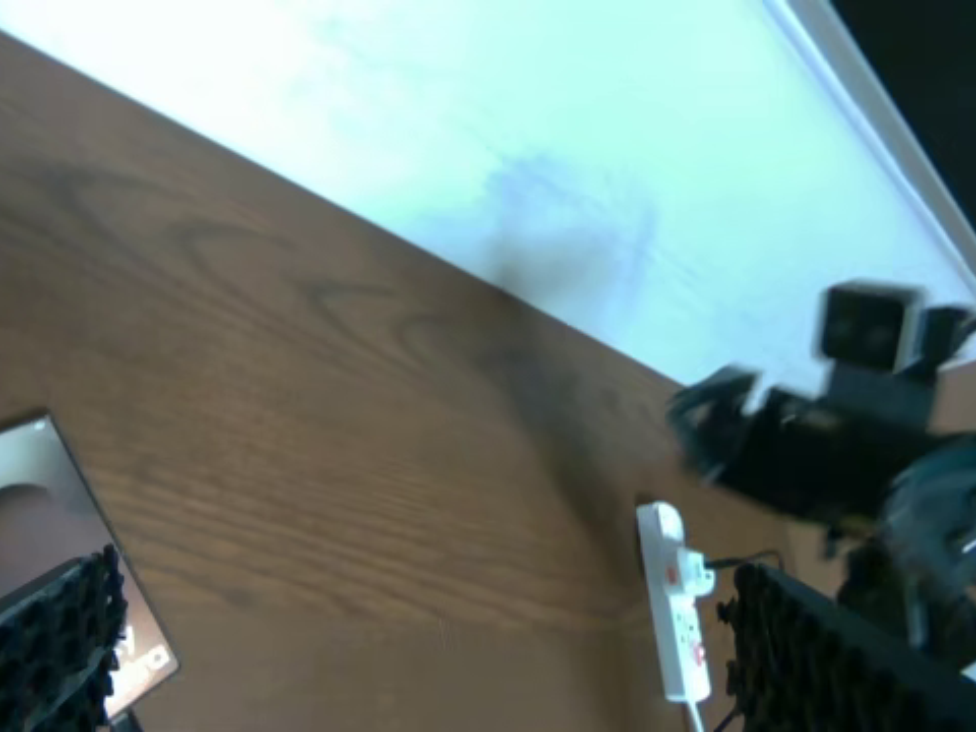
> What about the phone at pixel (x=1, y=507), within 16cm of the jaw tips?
No
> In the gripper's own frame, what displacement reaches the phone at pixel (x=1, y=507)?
Left: 23.0cm, down: 14.4cm, forward: 20.4cm
